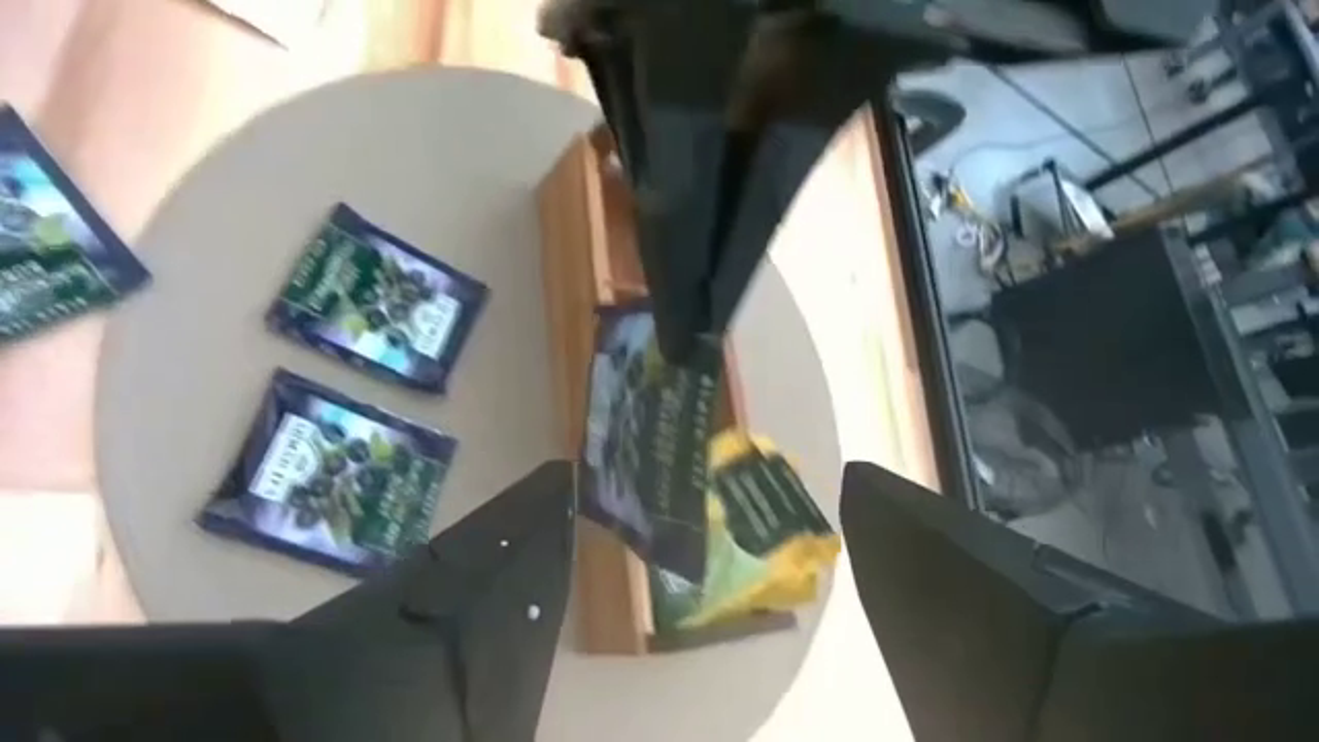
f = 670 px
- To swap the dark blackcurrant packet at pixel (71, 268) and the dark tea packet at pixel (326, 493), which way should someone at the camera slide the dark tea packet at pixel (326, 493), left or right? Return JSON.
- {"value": "left"}
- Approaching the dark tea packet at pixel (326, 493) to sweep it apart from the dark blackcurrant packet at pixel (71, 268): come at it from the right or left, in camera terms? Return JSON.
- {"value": "left"}
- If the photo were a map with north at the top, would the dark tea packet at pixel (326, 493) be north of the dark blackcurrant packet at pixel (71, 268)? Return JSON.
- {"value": "no"}
